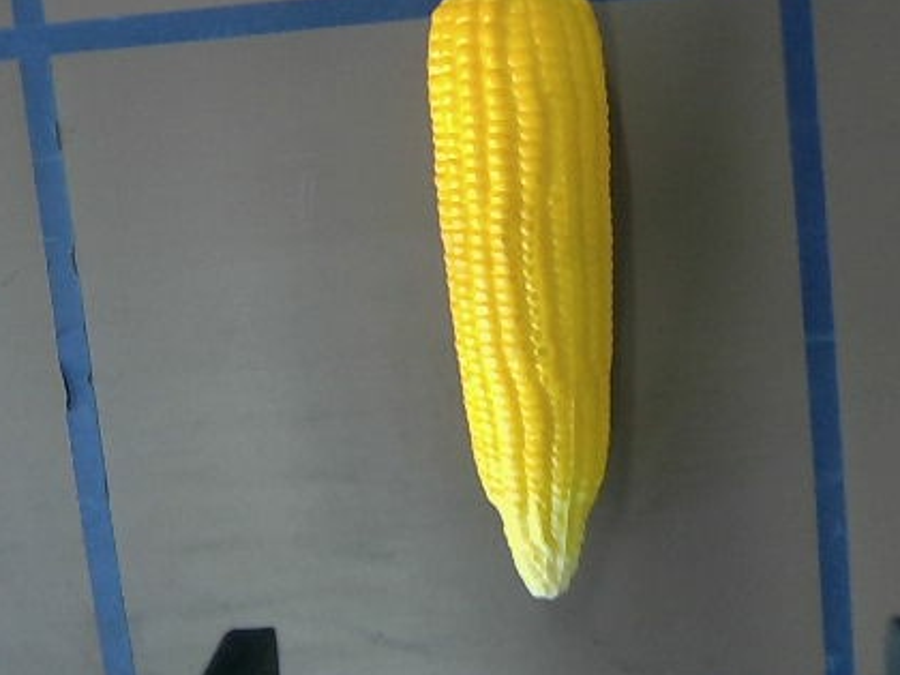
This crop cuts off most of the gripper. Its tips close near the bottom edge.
In the end effector's own frame, reaching the corn @ (x=517, y=67) takes a move of 1 cm left, 11 cm up and 12 cm forward.
